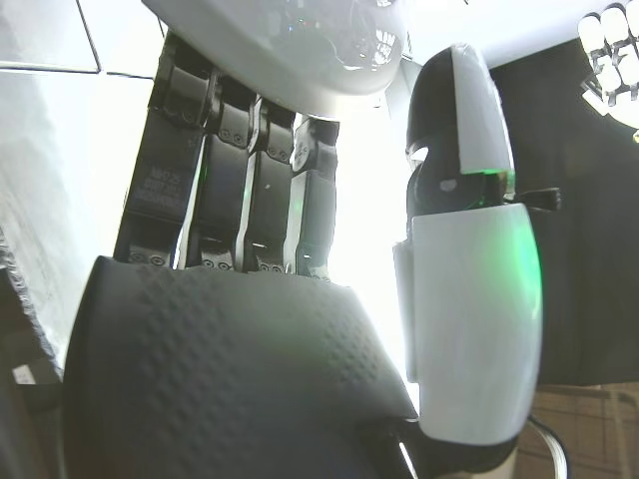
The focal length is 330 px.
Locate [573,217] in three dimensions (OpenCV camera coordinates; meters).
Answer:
(0.711, -0.134, 0.946)

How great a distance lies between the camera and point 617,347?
3.122 feet

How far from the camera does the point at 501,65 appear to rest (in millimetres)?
914

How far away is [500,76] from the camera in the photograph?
932 millimetres

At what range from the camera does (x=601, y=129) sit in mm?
872

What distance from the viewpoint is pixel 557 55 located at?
0.865 meters

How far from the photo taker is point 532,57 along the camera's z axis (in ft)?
2.907

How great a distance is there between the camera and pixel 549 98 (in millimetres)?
902

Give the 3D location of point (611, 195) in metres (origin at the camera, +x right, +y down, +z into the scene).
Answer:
(0.783, -0.188, 0.893)

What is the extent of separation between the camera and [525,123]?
94.0cm

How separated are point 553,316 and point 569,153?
49.3cm

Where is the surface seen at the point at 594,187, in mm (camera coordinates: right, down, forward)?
(746, -213, 908)

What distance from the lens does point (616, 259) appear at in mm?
916
